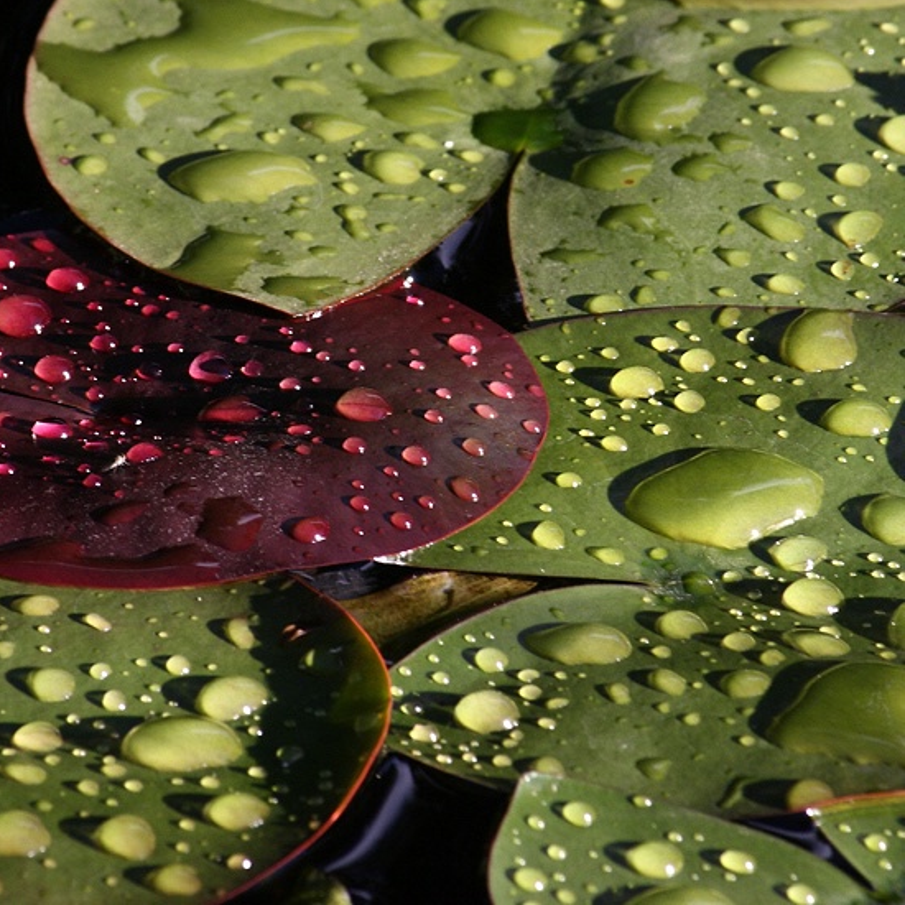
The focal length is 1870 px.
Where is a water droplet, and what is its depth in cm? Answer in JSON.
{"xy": [726, 497], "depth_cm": 22.3}
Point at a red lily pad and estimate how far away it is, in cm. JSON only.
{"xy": [165, 425], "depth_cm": 22.8}
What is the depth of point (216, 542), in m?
0.214
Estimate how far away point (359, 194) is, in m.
0.257
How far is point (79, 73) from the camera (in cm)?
27.2
